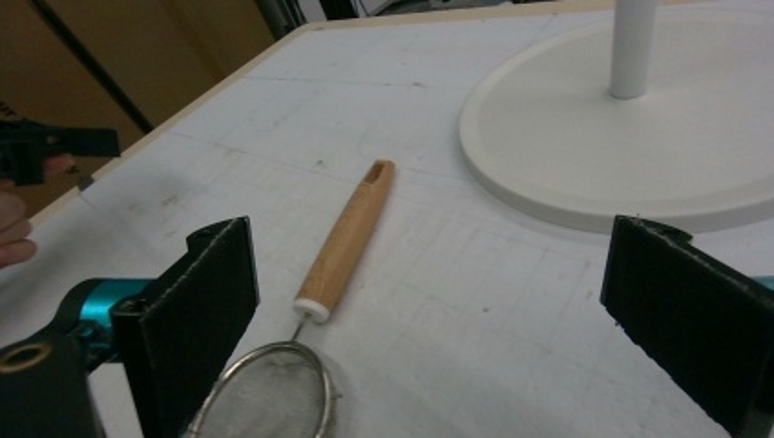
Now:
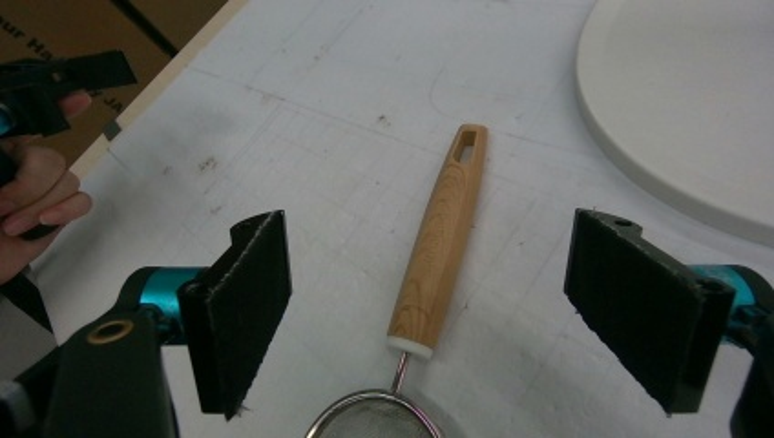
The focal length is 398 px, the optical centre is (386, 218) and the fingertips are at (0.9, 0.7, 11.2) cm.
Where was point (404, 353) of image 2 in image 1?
[305, 312]
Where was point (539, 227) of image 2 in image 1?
[423, 227]
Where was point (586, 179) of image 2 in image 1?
[461, 195]
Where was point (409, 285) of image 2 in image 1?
[316, 263]
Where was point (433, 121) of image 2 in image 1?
[358, 163]
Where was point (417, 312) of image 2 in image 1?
[318, 281]
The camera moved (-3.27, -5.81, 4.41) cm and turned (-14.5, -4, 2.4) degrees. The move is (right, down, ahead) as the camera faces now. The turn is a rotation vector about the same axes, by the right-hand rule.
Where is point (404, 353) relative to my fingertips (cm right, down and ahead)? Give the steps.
In image 1: (305, 312)
Lens distortion: small
With the camera's turn undone = (305, 312) rotated by (14.5, 4, -2.4) degrees = (337, 212)
Parallax in y = 212 - 353 = -141 px
Pixels from centre = 212 - 218 = -6 px
Depth = (focal length × move down - pixels from centre × move ahead) / parallax = (398 × (-5.81) - (-6) × 4.41) / (-141) = (-2312.38 - (-26.46)) / (-141) = -2285.92 / (-141) = 16.2 cm
Right of the camera = (x - centre x) × depth / focal length = (404 - 386) × 16.2 / 398 = 0.7 cm
Down from the camera = (y - centre y) × depth / focal length = (353 - 218) × 16.2 / 398 = 5.5 cm
Offset = (right, down, depth) - fingertips = (0.7, 5.5, 16.2) - (0.9, 0.7, 11.2) = (-0.2, 4.8, 5.0) cm
If I closed now, would that point be between the fingertips? no
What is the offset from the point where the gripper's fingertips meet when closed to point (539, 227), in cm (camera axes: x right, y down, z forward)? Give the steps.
In image 1: (423, 227)
Lens distortion: small
With the camera's turn undone = (423, 227) rotated by (14.5, 4, -2.4) degrees = (451, 122)
Parallax in y = 122 - 227 = -105 px
Pixels from centre = 122 - 218 = -96 px
Depth = (focal length × move down - pixels from centre × move ahead) / parallax = (398 × (-5.81) - (-96) × 4.41) / (-105) = (-2312.38 - (-423.36)) / (-105) = -1889.02 / (-105) = 18.0 cm
Right of the camera = (x - centre x) × depth / focal length = (539 - 386) × 18.0 / 398 = 6.9 cm
Down from the camera = (y - centre y) × depth / focal length = (227 - 218) × 18.0 / 398 = 0.4 cm
Offset = (right, down, depth) - fingertips = (6.9, 0.4, 18.0) - (0.9, 0.7, 11.2) = (6.0, -0.3, 6.8) cm
If I closed now, would that point be between the fingertips? no
